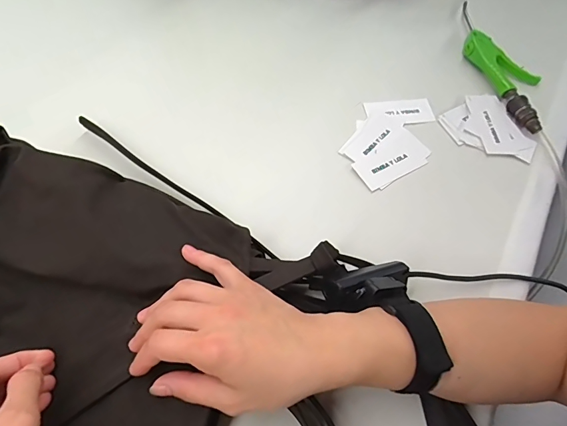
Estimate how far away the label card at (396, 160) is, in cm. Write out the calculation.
Edges: (363, 181), (420, 141)
Real size ~ 8.0 cm
Size in the image = sqrt((420 - 363)**2 + (181 - 141)**2) = 70 px
Focal length ~ 380 px
Depth = focal length * real size / size in the image = 380 * 8.0 / 70 = 43.4 cm
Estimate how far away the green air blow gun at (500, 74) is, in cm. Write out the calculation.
Edges: (465, 2), (537, 133)
Real size ~ 21.2 cm
Size in the image = sqrt((537 - 465)**2 + (133 - 2)**2) = 149 px
Depth = focal length * real size / size in the image = 380 * 21.2 / 149 = 54.1 cm
